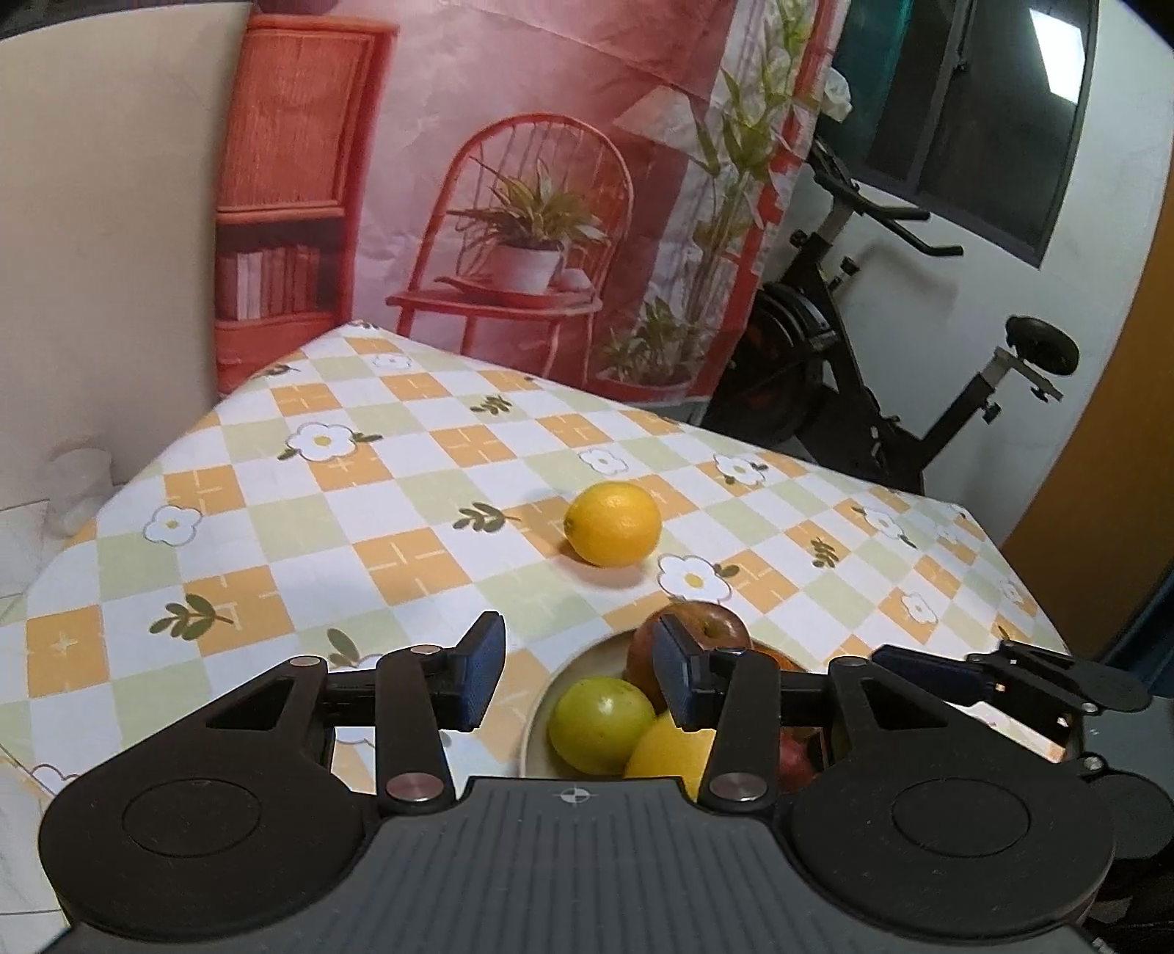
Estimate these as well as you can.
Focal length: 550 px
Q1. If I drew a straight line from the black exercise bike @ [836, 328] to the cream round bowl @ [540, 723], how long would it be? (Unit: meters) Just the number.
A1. 1.376

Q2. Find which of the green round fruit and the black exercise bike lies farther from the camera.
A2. black exercise bike

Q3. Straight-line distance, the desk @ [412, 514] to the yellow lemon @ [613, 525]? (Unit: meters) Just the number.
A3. 0.134

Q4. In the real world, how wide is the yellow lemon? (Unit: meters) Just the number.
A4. 0.065

